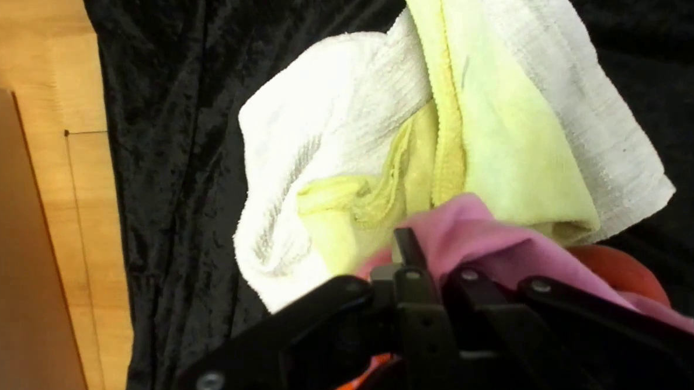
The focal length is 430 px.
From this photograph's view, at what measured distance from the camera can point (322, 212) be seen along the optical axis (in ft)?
0.808

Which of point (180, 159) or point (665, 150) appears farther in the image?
point (180, 159)

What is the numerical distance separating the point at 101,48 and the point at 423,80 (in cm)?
25.2

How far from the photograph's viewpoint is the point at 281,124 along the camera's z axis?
0.917 feet

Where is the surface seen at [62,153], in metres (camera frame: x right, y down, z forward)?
(-0.240, -0.035, 0.358)

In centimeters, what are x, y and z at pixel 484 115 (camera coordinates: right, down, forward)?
(7.0, -4.1, 22.1)

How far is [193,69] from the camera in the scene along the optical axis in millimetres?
317

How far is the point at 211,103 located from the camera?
319 millimetres

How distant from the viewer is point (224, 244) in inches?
12.82

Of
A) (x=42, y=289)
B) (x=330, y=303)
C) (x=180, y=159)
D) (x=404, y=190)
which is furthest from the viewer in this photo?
(x=42, y=289)

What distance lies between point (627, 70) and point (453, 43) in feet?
0.400

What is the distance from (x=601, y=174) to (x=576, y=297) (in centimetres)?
17.9

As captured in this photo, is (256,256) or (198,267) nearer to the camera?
(256,256)

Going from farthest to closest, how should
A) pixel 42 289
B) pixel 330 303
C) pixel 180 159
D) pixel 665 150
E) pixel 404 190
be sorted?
pixel 42 289 → pixel 180 159 → pixel 665 150 → pixel 404 190 → pixel 330 303

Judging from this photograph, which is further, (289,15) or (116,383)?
(116,383)

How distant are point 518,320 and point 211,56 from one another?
0.941 feet

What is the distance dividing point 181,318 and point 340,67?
0.770 feet

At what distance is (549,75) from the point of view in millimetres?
262

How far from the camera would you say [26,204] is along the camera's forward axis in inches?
13.92

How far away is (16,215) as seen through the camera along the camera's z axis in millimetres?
342

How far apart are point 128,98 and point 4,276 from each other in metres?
0.167

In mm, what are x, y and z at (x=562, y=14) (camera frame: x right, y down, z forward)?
(125, -105, 252)

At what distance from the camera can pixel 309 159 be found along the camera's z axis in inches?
10.81
